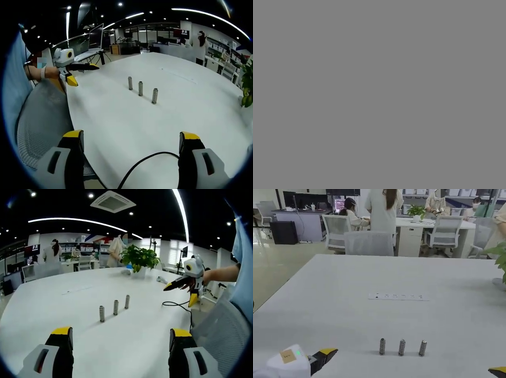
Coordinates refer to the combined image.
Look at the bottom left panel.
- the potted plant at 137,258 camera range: 0.775m
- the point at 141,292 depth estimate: 0.517m
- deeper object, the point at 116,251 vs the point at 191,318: the point at 116,251
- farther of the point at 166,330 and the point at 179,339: the point at 166,330
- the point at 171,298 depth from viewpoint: 0.468m
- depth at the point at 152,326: 0.251m
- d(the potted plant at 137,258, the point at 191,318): 0.645m
